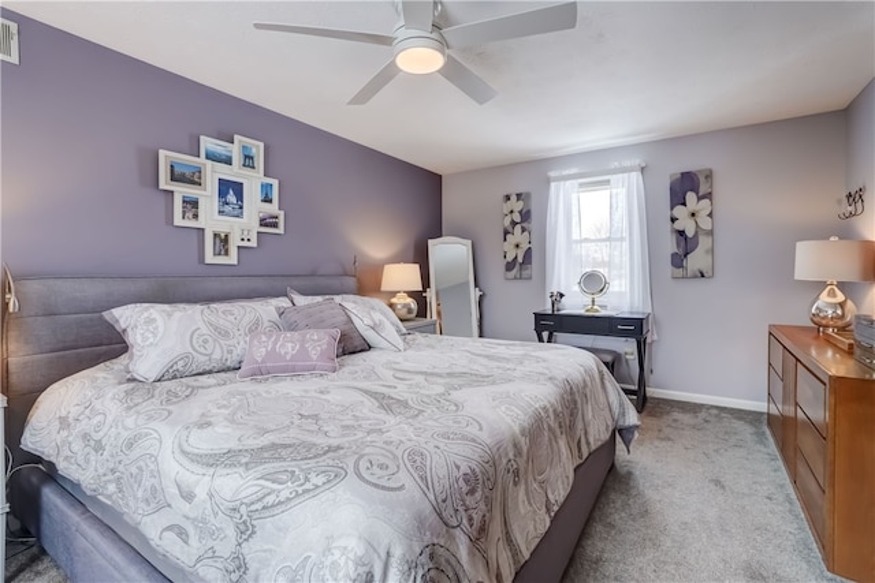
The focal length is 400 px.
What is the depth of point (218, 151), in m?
2.652
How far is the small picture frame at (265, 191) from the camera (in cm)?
296.9
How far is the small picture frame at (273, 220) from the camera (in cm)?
300.2
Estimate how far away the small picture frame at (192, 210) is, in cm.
252.3
